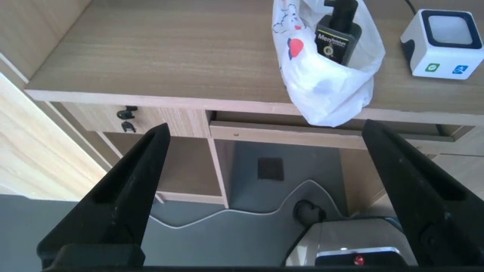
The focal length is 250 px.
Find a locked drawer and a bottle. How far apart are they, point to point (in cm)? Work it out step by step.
Locked drawer: at (104, 118), depth ≈ 51.5 cm
Bottle: at (338, 32), depth ≈ 36.1 cm
Gap across the image ≈ 44.0 cm
Depth gap = 51.5 − 36.1 = 15.4 cm
Total distance = √(gap across the image² + depth gap²) = √(44.0² + 15.4²) = 46.6 cm
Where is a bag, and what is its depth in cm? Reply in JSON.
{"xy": [330, 87], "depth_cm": 33.0}
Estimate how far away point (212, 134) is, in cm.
53.9
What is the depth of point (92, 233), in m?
0.073
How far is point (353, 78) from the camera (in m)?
0.333
